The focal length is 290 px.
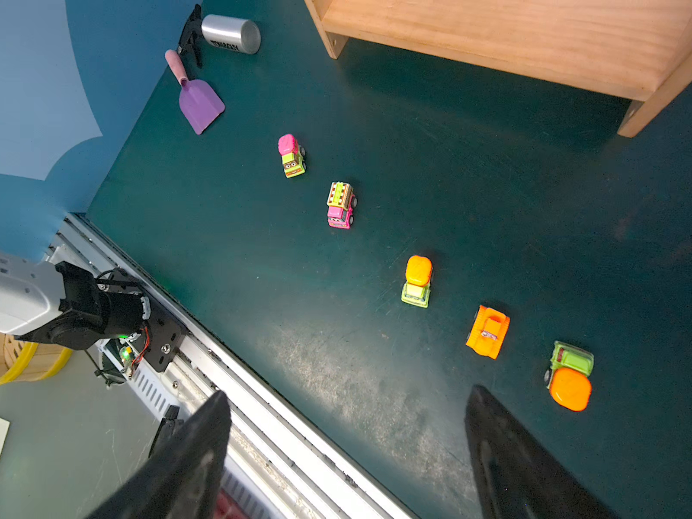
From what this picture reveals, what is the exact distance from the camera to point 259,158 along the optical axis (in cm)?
45.3

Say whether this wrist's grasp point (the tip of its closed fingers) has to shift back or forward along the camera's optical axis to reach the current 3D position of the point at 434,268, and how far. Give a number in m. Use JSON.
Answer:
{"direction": "forward", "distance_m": 0.245}

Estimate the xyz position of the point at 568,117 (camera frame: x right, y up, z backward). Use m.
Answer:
(0.249, 0.149, -0.321)

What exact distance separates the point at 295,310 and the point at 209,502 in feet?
0.993

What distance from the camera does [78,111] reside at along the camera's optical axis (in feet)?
1.719

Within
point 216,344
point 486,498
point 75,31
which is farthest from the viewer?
point 75,31

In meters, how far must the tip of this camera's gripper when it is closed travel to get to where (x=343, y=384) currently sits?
0.274

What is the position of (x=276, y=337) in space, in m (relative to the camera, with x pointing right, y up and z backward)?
(-0.092, -0.095, -0.393)

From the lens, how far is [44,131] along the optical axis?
19.83 inches

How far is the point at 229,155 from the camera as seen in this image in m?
0.474

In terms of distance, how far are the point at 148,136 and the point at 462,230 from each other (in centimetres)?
60.0

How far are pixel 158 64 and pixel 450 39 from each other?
603 mm

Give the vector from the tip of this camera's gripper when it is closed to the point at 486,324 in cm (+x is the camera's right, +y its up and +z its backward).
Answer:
(13.8, -1.4, -19.0)

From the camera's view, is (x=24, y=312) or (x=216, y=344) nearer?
(x=24, y=312)

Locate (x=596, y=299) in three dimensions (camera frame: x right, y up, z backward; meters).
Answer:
(0.243, -0.036, -0.290)

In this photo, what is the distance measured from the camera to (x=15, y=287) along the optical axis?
28.5 centimetres

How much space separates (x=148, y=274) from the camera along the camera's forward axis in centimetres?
49.1

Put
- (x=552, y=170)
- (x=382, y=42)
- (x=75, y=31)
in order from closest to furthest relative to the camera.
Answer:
1. (x=552, y=170)
2. (x=382, y=42)
3. (x=75, y=31)

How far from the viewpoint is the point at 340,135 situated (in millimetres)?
412

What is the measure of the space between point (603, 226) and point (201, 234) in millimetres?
521

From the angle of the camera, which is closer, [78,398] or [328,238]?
[328,238]

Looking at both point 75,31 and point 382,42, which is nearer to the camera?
point 382,42

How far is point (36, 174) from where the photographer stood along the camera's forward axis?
1.712 ft

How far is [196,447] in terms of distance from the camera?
0.263 ft

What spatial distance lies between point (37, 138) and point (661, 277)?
904 mm

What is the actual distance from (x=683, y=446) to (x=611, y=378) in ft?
0.201

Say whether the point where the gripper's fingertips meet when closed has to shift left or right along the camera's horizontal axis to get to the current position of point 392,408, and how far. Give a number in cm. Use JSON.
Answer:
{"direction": "right", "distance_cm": 5.4}
